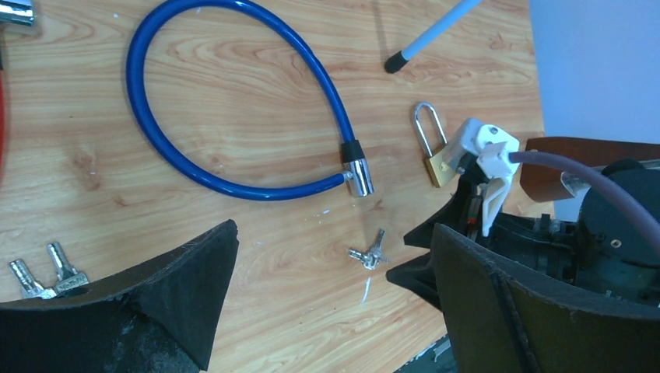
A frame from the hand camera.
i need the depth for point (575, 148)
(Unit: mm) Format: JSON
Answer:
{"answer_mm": 577}
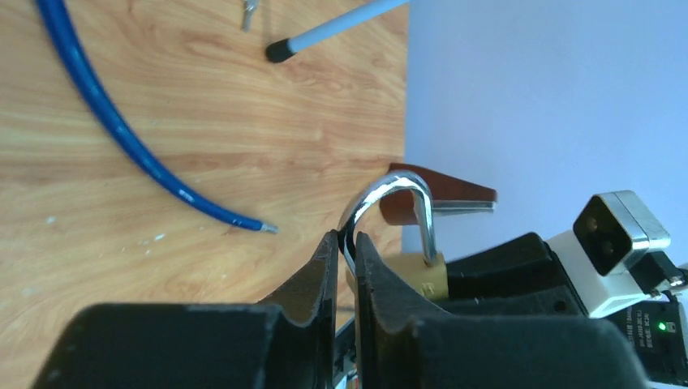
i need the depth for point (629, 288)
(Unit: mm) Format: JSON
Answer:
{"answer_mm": 214}
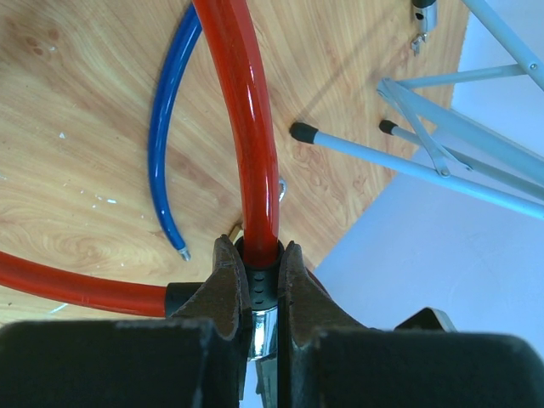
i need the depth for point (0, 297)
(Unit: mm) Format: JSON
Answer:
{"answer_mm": 255}
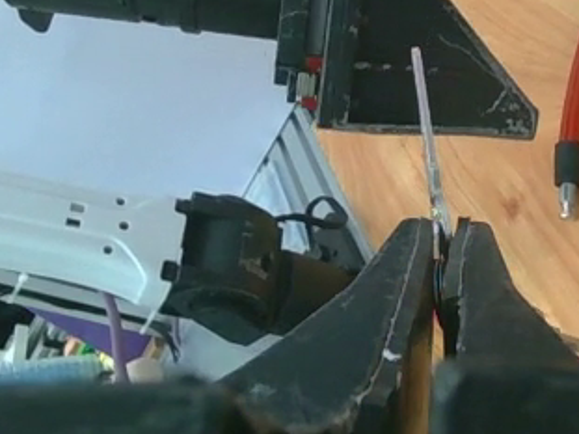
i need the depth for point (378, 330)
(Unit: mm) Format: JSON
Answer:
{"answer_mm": 93}
